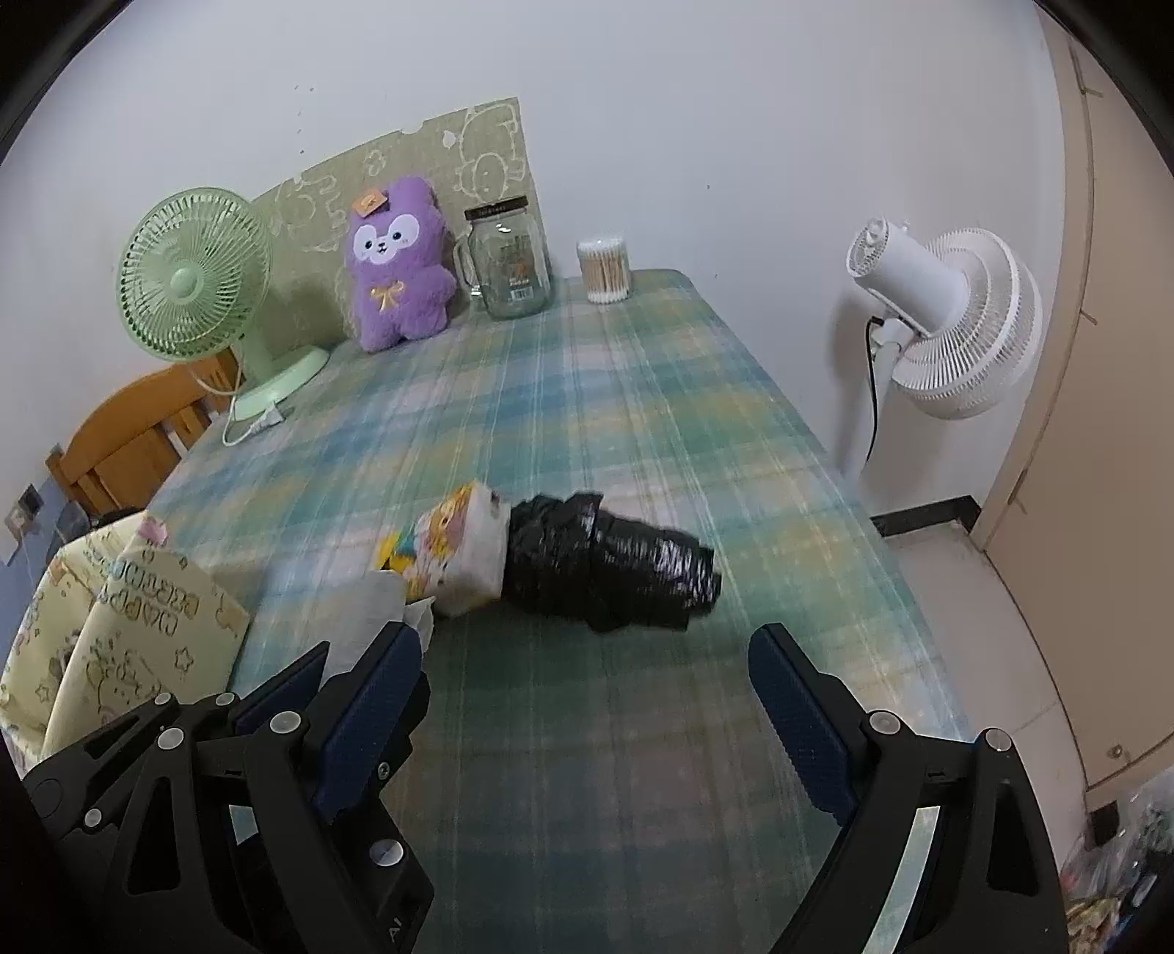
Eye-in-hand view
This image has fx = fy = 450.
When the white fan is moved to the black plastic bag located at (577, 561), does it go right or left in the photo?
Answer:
Left
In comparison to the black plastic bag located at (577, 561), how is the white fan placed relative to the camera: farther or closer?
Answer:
Farther
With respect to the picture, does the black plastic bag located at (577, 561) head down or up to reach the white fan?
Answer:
Up
